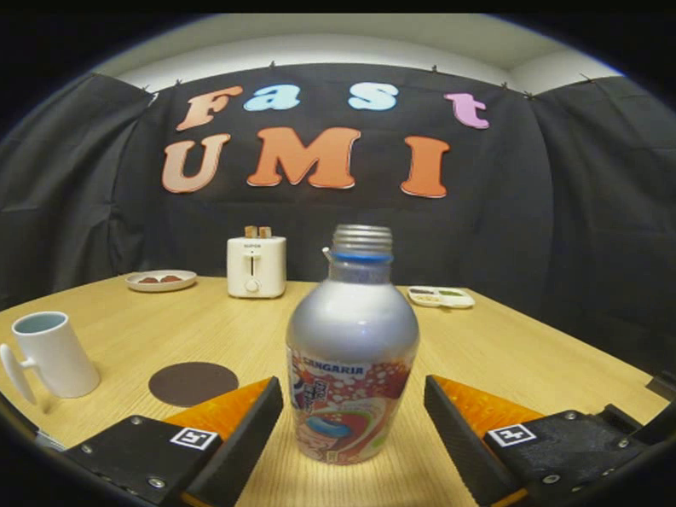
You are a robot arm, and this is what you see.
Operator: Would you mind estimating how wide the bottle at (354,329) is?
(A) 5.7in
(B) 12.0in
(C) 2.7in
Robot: C
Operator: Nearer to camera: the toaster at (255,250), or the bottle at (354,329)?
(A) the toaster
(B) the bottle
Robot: B
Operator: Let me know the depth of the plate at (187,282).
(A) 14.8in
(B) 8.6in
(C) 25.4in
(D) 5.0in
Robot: C
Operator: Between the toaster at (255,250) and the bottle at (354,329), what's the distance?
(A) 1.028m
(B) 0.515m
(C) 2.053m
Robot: B
